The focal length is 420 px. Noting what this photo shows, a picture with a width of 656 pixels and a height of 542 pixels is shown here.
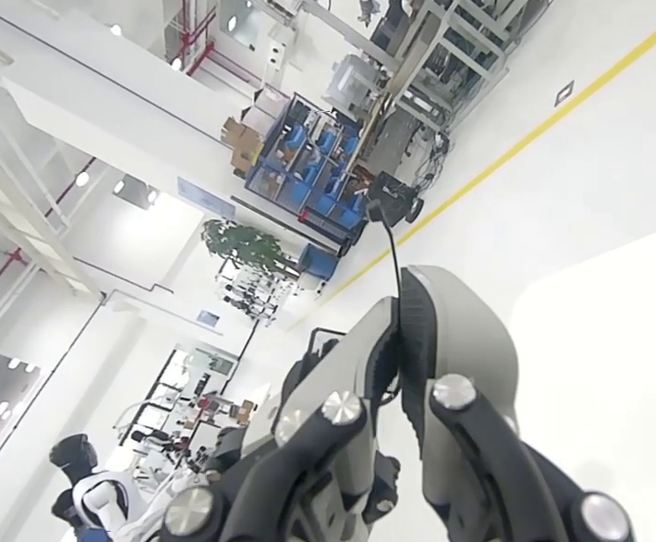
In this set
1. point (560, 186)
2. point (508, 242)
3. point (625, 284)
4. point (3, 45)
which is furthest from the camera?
point (3, 45)

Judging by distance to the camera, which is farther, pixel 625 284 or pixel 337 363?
pixel 625 284

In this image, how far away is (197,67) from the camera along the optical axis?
704.2 centimetres

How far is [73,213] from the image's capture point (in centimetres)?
714.6

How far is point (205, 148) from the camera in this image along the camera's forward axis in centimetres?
494.5

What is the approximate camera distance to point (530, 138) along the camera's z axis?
2.334 meters

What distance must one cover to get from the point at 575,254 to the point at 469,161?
1822mm

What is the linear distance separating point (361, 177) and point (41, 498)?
593.7 centimetres

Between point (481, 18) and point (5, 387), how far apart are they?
7445 millimetres

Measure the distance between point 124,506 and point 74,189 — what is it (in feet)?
19.465

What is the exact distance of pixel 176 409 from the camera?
6.204 m

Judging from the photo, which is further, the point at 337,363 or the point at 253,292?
the point at 253,292

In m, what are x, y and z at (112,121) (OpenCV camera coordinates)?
(-2.149, -1.520, 4.807)

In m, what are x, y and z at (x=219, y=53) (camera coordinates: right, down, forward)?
(-1.573, -3.336, 6.939)

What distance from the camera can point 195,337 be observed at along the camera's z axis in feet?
22.977

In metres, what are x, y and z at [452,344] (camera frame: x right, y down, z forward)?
(0.030, 0.018, 0.093)

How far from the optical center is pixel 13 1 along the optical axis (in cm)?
480.5

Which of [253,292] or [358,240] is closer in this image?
[358,240]

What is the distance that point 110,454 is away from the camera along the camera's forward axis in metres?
6.006

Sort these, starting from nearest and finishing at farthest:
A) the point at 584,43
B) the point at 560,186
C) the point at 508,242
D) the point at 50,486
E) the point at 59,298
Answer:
the point at 560,186
the point at 508,242
the point at 584,43
the point at 50,486
the point at 59,298

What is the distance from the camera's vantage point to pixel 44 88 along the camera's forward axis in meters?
4.735

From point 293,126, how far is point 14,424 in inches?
217.52

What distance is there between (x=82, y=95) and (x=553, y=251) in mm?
4920
